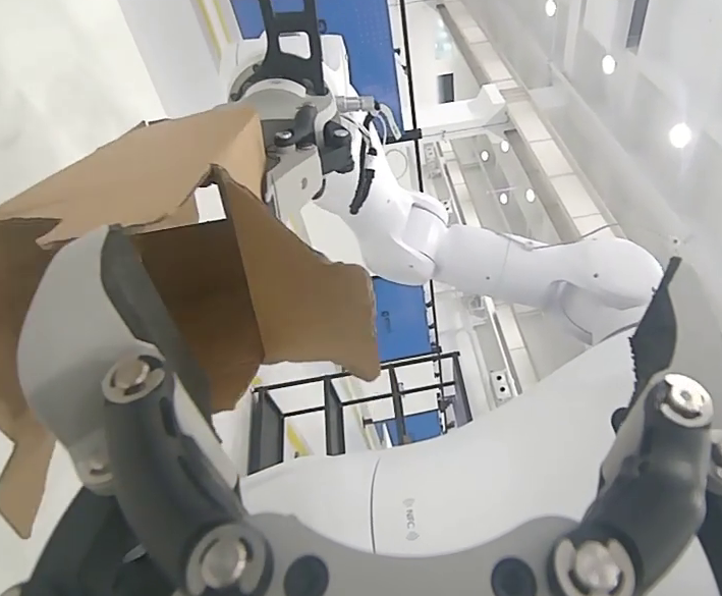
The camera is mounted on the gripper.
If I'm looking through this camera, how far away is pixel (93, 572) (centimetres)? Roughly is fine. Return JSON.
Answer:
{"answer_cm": 8}
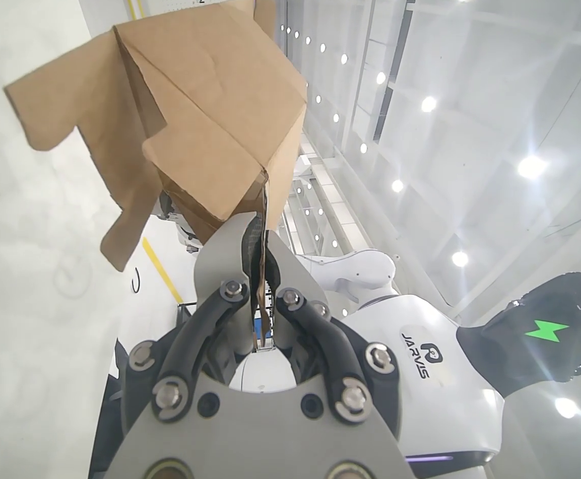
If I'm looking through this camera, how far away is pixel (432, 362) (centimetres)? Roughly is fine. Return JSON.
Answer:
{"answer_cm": 40}
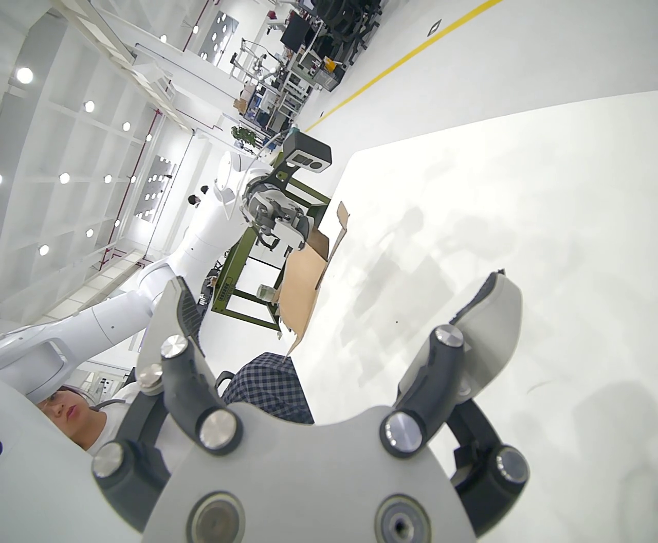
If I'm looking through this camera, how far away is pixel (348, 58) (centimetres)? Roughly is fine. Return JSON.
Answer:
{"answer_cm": 293}
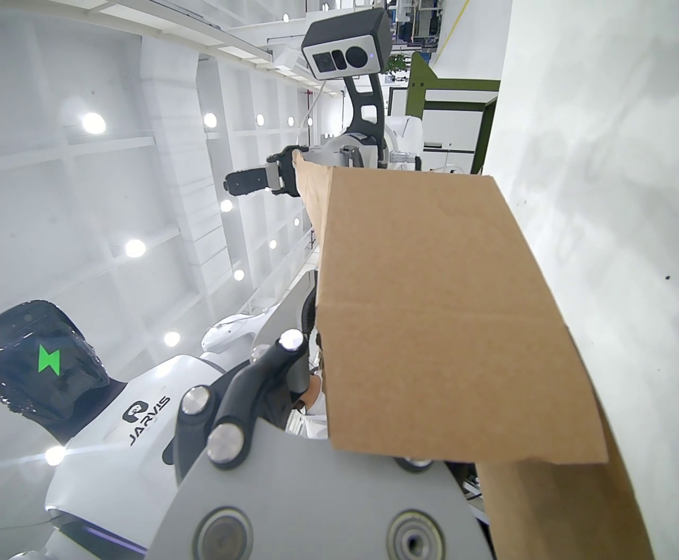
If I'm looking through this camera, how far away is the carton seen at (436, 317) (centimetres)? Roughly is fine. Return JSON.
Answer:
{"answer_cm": 7}
